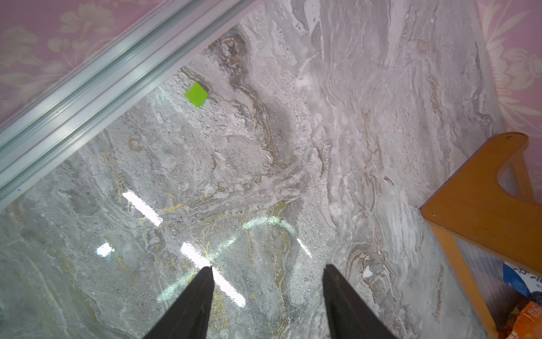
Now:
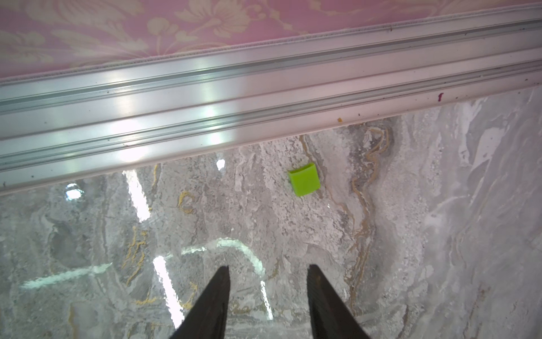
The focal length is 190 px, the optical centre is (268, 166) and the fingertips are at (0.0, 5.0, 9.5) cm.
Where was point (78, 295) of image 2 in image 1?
[104, 229]
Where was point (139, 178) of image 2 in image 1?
[98, 143]
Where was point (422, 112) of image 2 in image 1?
[252, 12]
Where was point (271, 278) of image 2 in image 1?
[214, 169]
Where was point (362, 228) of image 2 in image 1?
[255, 109]
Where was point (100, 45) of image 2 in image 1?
[31, 77]
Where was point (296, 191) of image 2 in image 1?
[195, 104]
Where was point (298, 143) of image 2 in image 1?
[182, 74]
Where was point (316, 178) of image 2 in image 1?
[204, 91]
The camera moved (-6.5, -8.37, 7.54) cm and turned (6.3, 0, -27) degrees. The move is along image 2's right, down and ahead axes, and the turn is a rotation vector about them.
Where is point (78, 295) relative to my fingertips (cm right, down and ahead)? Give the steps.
In image 1: (104, 229)
Lens distortion: small
Corrected for the turn = (104, 229) rotated by (-6.3, 0, 27) degrees = (85, 168)
Parallax in y = 168 - 295 = -127 px
Pixels from centre = 168 - 166 = 2 px
Depth = (focal length · move down - pixels from centre · move ahead) / parallax = (190 · (-8.37) - 2 · 7.54) / (-127) = (-1590.3 - 15.08) / (-127) = -1605.38 / (-127) = 12.6 cm
Right of the camera ≈ -12.7 cm
Down from the camera ≈ 8.0 cm
From the fingertips = (right, down, depth) - fingertips = (-12.7, 8.0, 12.6) - (0.0, 5.0, 9.5) = (-12.7, 3.0, 3.1) cm
Is that point where the fingertips would close? no
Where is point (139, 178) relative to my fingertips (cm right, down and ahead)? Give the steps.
In image 1: (98, 143)
Lens distortion: small
Corrected for the turn = (98, 143) rotated by (-6.3, 0, 27) degrees = (126, 91)
Parallax in y = 91 - 178 = -87 px
Pixels from centre = 91 - 166 = -75 px
Depth = (focal length · move down - pixels from centre · move ahead) / parallax = (190 · (-8.37) - (-75) · 7.54) / (-87) = (-1590.3 - (-565.5)) / (-87) = -1024.8 / (-87) = 11.8 cm
Right of the camera = (x - centre x) · depth / focal length = (139 - 268) · 11.8 / 190 = -8.0 cm
Down from the camera = (y - centre y) · depth / focal length = (178 - 166) · 11.8 / 190 = 0.7 cm
From the fingertips = (right, down, depth) - fingertips = (-8.0, 0.7, 11.8) - (0.0, 5.0, 9.5) = (-8.0, -4.3, 2.3) cm
Is that point where the fingertips would close? no
